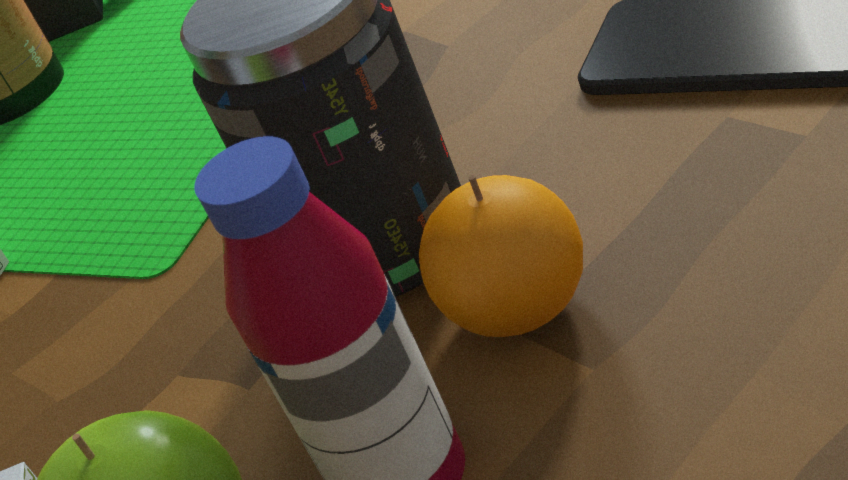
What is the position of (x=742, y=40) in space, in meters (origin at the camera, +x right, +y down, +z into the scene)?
(0.141, -0.088, 0.553)

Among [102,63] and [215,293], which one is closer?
[215,293]

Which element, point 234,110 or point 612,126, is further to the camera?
point 612,126

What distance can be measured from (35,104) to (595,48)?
0.348 meters

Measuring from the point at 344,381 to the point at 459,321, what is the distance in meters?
0.087

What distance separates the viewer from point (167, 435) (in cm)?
39.9

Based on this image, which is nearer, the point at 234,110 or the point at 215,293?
the point at 234,110

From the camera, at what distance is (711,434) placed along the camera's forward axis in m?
0.408

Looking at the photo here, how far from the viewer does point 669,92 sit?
554 mm

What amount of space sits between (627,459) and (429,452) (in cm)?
6.5

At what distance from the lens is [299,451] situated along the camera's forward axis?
46.1 cm

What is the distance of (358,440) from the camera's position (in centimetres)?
39.1

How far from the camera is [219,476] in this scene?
15.75 inches

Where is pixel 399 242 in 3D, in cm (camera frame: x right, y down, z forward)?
(-1.0, 0.1, 48.8)

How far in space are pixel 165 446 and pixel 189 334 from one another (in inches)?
5.62

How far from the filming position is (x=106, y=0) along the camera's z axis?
82.9 cm

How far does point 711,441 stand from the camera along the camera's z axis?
0.405 m
